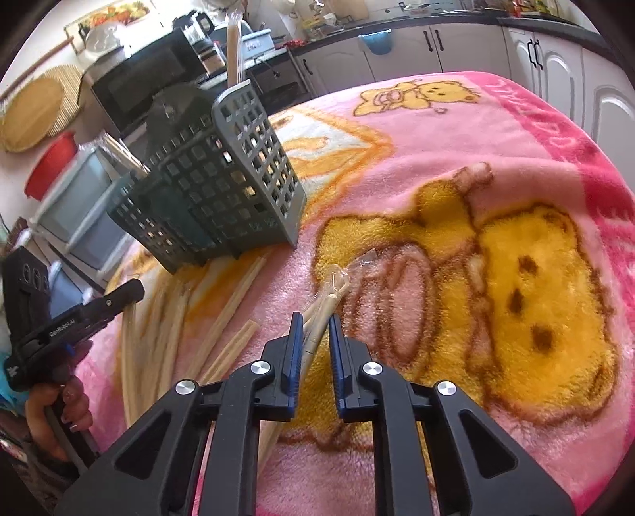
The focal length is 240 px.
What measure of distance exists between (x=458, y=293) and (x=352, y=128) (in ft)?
0.864

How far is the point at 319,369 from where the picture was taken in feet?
0.399

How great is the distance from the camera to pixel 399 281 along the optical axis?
135 mm

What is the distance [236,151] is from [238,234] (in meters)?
0.078

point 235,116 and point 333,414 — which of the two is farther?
point 235,116

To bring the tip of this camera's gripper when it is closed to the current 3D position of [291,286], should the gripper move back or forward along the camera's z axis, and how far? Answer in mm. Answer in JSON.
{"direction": "forward", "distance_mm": 36}

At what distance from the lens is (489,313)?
100 millimetres

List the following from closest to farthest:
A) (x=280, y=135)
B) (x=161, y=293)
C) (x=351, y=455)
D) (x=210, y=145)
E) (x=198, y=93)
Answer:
(x=351, y=455) < (x=210, y=145) < (x=198, y=93) < (x=161, y=293) < (x=280, y=135)

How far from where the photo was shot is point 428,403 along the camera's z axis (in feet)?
0.202

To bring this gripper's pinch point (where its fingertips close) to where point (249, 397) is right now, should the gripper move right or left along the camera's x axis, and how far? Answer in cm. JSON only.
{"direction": "left", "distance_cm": 2.1}

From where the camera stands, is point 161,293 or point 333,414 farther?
point 161,293

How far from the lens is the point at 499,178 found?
0.129 metres

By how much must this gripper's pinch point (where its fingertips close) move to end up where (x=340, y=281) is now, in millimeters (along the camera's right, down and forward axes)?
(14, -24, 19)

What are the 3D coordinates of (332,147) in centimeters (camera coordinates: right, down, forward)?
(2.1, -13.8, 27.2)

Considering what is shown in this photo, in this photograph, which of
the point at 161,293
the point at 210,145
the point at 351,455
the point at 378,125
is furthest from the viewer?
the point at 378,125

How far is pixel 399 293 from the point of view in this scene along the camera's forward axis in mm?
130

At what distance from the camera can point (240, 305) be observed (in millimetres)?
174

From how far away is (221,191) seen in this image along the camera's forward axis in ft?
0.514

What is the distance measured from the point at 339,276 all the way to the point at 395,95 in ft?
1.191

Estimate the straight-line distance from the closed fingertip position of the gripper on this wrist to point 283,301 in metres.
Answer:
0.039

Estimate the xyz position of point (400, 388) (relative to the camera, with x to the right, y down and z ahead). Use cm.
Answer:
(2.7, 4.0, 6.6)

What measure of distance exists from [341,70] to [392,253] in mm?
1492

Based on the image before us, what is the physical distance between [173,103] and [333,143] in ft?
0.635

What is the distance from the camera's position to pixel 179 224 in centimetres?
19.2

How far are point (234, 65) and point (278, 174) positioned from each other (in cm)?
10.1

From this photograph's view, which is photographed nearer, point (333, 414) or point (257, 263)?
point (333, 414)

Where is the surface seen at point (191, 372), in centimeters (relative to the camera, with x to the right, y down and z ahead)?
(-9.1, 8.3, 15.0)
